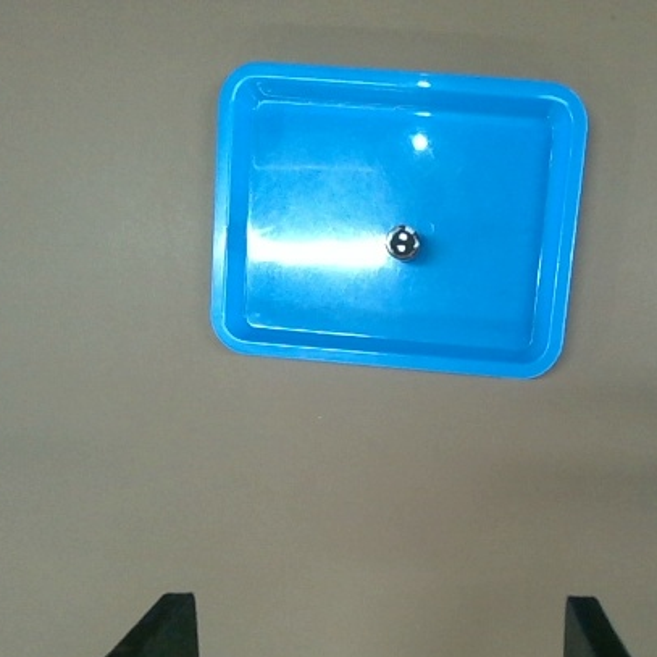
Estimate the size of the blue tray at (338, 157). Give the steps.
Physical size: about 33.4 cm
Edge pixels: (215, 204), (574, 233)
Size in pixels = sqrt((574 - 215)^2 + (233 - 204)^2) = 360 px
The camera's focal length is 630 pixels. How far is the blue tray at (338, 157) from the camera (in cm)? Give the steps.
Depth = focal length * physical size / size in pixels = 630 * 33.4 / 360 = 58.5 cm
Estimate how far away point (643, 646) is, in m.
0.65
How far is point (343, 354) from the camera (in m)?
0.59
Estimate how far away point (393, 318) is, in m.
0.61
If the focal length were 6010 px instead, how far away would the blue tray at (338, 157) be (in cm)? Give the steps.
Depth = focal length * physical size / size in pixels = 6010 * 33.4 / 360 = 557.6 cm
